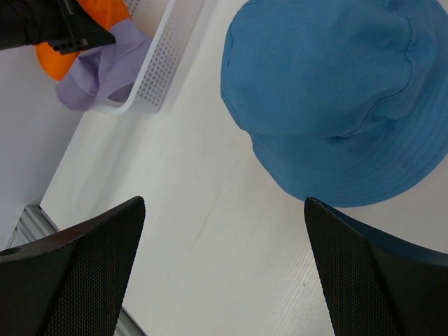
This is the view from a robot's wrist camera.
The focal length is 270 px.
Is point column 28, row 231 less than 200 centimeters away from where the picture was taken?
Yes
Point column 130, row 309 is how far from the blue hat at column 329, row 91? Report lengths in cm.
53.6 centimeters
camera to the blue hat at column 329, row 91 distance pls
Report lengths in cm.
18.8 centimeters
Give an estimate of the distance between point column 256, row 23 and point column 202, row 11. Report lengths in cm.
44.1 centimeters
